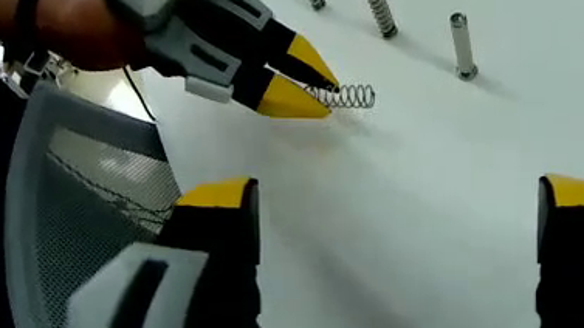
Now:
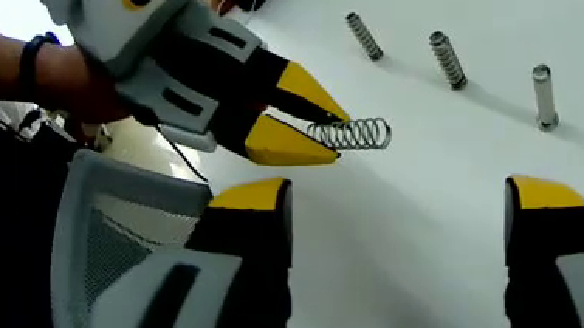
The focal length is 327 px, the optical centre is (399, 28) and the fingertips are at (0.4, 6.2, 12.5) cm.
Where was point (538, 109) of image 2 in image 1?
[457, 57]
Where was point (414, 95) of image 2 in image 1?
[350, 42]
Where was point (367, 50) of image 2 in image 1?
[311, 0]
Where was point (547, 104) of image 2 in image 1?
[466, 54]
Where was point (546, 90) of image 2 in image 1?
[463, 39]
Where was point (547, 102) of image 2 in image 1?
[466, 52]
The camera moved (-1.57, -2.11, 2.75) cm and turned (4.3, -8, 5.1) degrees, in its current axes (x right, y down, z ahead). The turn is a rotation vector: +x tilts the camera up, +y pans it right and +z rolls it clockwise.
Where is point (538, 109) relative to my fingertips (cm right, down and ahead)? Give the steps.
In image 1: (457, 57)
Lens distortion: too large to triangulate
Depth by eye ≈ 20.1 cm
Right of the camera ≈ 9.3 cm
Down from the camera ≈ 5.4 cm
From the fingertips = (right, down, depth) − fingertips = (9.3, 5.4, 20.1) − (0.4, 6.2, 12.5) = (8.9, -0.8, 7.6) cm
Would closing now pinch that exact spot? no
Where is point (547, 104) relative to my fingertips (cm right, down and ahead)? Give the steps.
In image 1: (466, 54)
Lens distortion: too large to triangulate
Depth by eye ≈ 19.0 cm
Right of the camera ≈ 9.4 cm
Down from the camera ≈ 4.9 cm
From the fingertips = (right, down, depth) − fingertips = (9.4, 4.9, 19.0) − (0.4, 6.2, 12.5) = (9.0, -1.3, 6.5) cm
Would closing now pinch that exact spot? no
